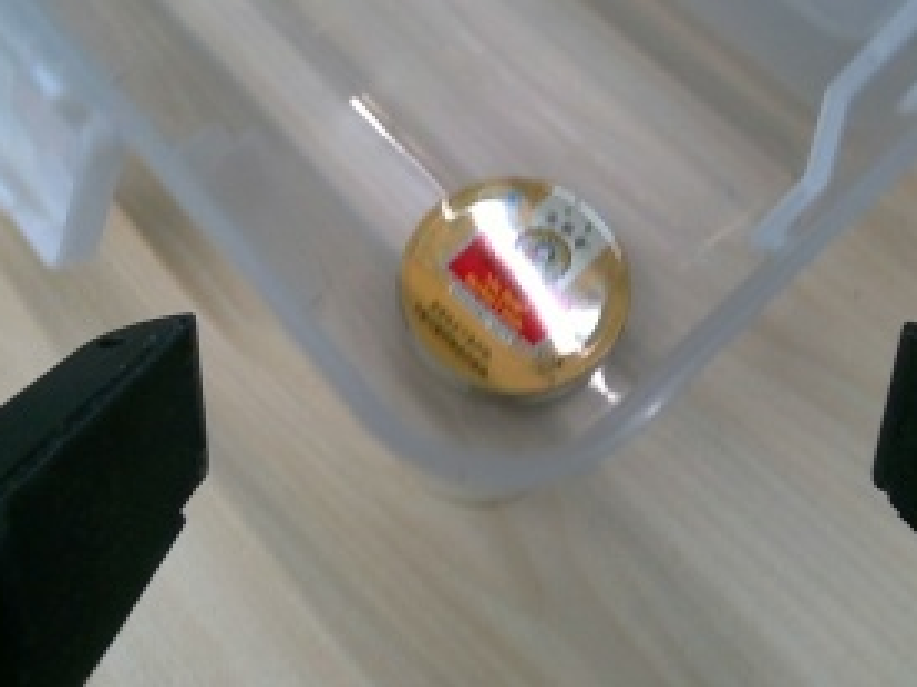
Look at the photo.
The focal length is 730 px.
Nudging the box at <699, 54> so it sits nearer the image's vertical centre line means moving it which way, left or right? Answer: left
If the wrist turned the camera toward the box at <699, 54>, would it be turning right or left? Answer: right
